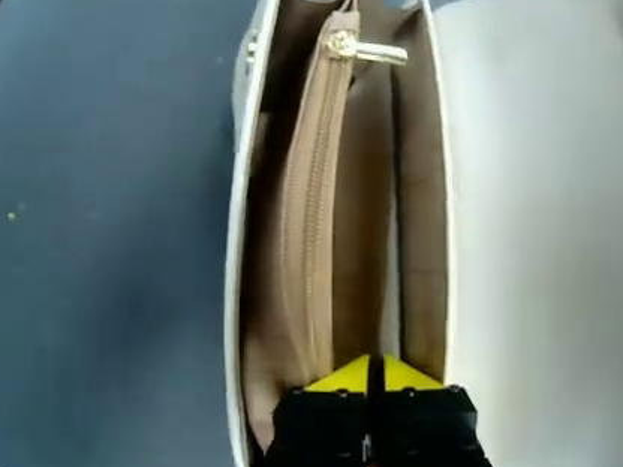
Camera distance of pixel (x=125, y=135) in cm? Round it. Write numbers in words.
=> Seventeen centimetres
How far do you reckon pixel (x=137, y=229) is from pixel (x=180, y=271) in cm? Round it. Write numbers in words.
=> Four centimetres
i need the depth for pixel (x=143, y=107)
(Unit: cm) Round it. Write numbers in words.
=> Eighteen centimetres
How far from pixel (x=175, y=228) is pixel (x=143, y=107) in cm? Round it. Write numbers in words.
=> Eight centimetres
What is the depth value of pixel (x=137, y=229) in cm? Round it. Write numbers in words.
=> Seventeen centimetres
